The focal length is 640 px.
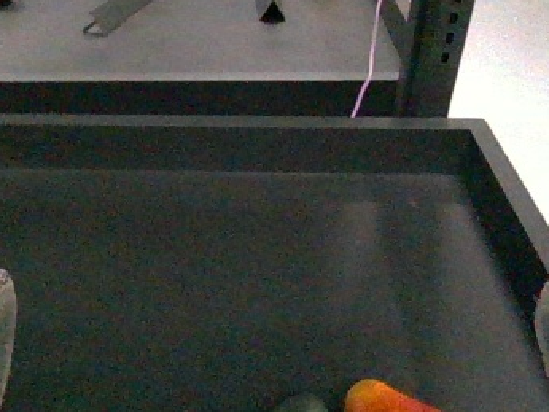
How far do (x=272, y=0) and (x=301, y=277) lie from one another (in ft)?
2.334

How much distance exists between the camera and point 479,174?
30.41 inches

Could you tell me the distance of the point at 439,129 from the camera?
2.656 ft

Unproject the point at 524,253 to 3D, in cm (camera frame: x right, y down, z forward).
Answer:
(24.7, 4.6, 65.6)

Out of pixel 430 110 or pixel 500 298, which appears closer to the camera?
pixel 500 298

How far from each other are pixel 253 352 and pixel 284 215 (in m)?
0.213

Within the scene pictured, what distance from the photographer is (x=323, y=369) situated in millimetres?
586

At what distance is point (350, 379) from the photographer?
579 millimetres

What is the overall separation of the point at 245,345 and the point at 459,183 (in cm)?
38.1

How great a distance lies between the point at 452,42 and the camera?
782mm

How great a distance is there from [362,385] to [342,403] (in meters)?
0.027

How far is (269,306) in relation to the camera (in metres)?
0.651

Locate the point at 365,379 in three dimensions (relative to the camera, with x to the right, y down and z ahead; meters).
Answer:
(0.079, 0.152, 0.579)

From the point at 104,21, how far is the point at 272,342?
2.661 feet

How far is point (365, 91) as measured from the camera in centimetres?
88.9

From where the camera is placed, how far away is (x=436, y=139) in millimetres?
816

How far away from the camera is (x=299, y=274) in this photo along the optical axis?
0.693 metres

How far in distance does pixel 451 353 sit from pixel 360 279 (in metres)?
0.122

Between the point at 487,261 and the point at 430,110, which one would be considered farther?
the point at 430,110

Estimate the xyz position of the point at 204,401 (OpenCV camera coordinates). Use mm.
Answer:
(-61, 167, 552)
